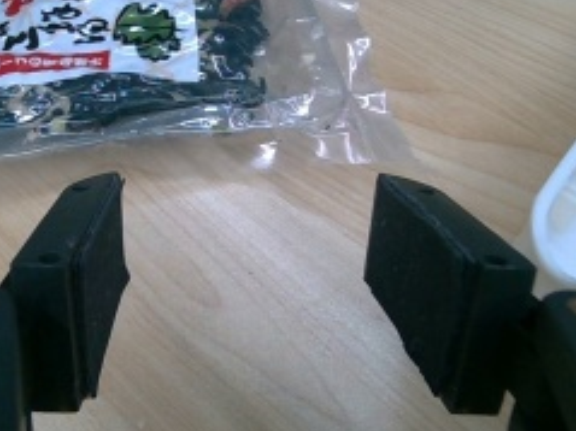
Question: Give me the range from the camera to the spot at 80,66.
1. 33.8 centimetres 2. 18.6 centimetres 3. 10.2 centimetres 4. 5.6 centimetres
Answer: 2

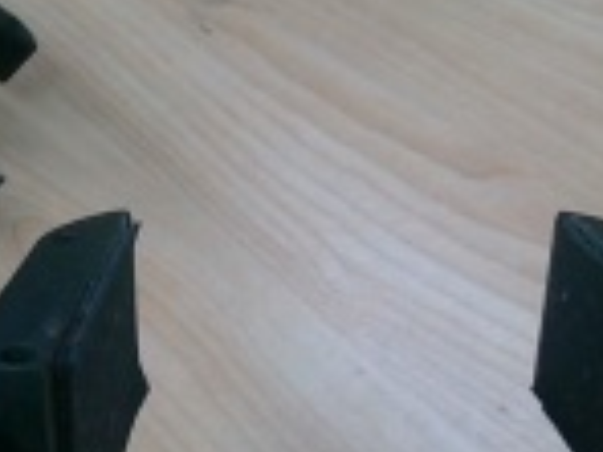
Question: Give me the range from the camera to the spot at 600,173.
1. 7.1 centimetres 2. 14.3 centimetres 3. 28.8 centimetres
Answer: 3

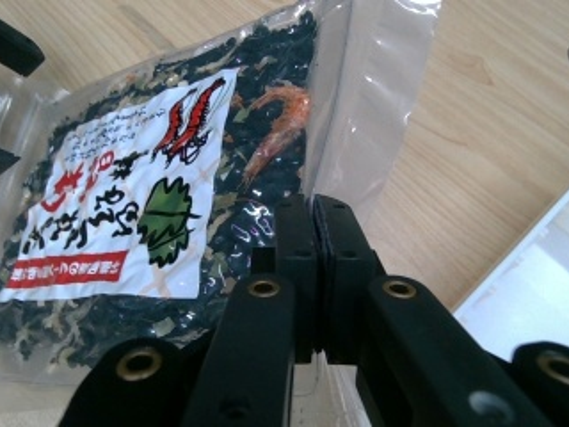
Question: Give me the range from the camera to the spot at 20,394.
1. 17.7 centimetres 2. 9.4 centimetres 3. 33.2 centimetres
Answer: 1

